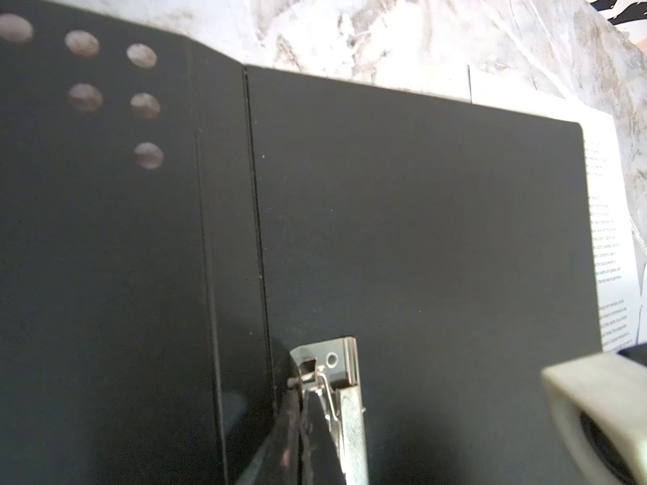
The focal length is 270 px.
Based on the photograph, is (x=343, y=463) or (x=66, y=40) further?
(x=343, y=463)

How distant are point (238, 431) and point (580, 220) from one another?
271 millimetres

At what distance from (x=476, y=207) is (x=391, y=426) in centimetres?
11.8

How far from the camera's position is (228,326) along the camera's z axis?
9.0 cm

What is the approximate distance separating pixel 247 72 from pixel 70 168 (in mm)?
66

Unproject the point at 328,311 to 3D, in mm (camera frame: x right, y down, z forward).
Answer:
(2, 26, 109)

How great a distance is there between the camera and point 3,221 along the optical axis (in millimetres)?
64

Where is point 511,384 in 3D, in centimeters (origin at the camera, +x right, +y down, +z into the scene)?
(10.6, 7.6, 15.9)

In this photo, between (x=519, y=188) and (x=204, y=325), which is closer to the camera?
(x=204, y=325)

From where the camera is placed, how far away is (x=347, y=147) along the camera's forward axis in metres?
0.12

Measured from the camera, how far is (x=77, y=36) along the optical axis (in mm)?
77

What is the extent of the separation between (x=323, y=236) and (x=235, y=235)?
3.6 centimetres

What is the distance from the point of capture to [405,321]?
128 mm

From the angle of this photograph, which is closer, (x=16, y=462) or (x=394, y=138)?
(x=16, y=462)

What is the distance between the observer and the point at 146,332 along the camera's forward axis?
78 mm

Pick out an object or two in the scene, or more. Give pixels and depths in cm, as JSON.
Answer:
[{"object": "text sheet", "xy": [606, 235], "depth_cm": 24.7}]

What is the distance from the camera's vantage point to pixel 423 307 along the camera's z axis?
13.4 cm

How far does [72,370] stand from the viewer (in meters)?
0.07
